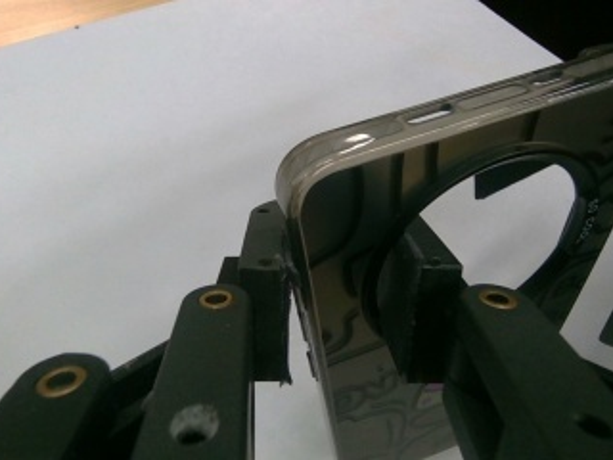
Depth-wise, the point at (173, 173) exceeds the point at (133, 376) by 19.6 centimeters.
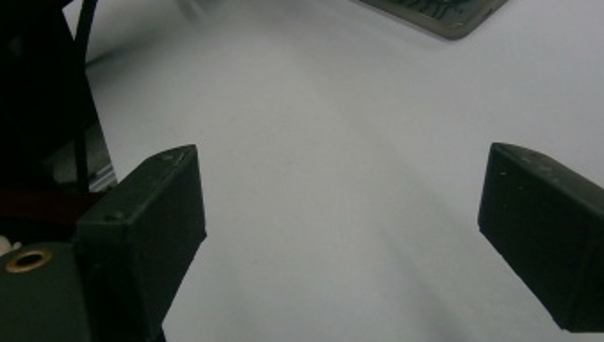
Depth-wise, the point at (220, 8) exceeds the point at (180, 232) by 27.6 centimeters.
